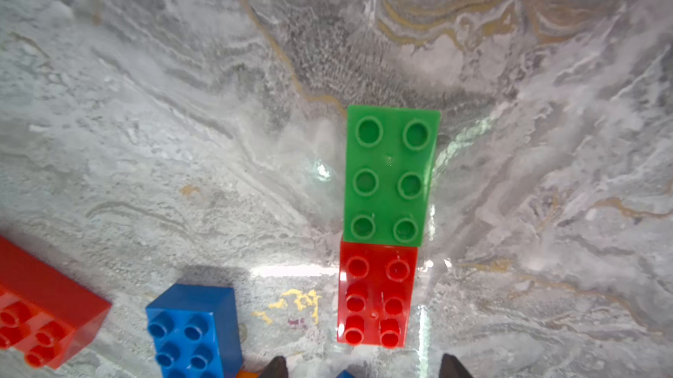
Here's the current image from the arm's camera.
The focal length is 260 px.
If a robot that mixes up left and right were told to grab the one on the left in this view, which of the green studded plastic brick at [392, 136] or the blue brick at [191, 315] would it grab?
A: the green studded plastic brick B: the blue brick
A: the green studded plastic brick
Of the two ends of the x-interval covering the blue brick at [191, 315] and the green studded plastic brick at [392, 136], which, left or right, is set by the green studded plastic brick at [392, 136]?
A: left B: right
B: right
